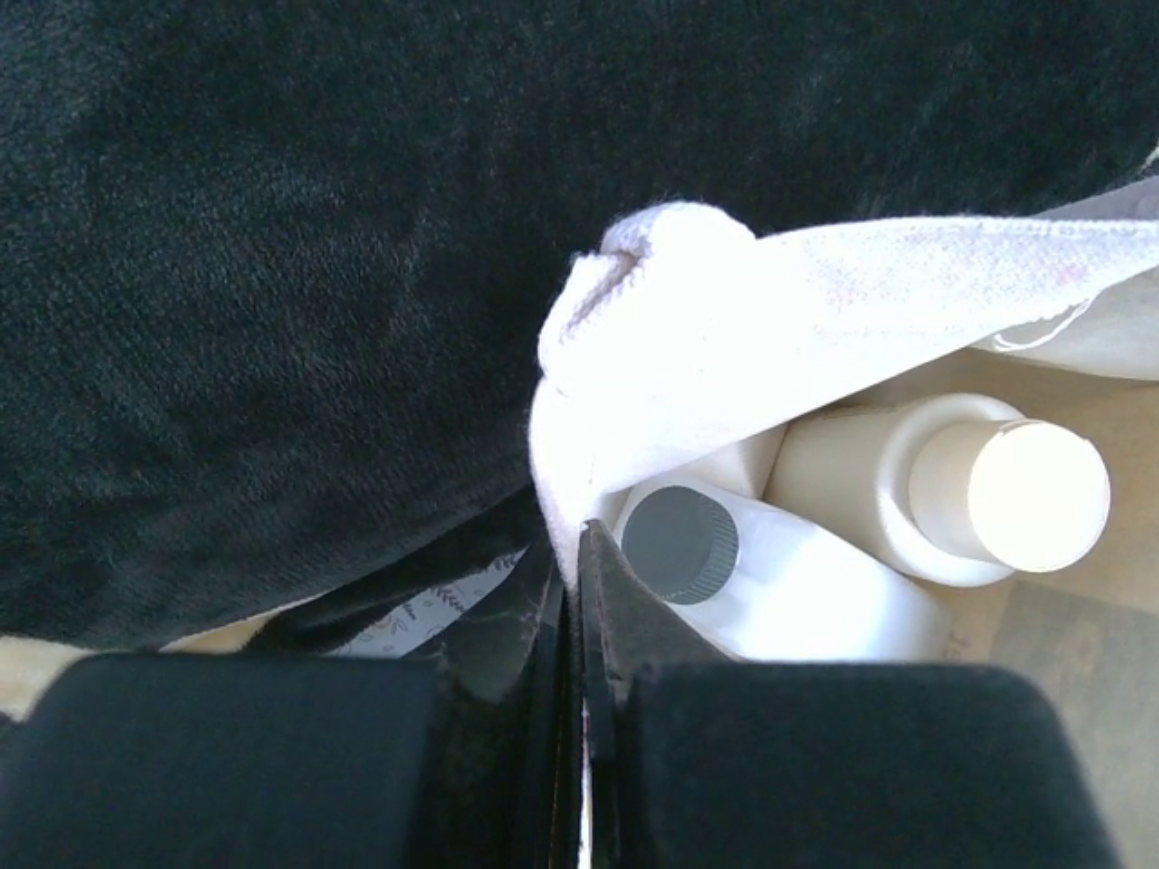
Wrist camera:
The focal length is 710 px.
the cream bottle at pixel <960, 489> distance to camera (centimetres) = 21.1
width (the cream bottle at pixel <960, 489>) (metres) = 0.065
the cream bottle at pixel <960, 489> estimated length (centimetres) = 11.7
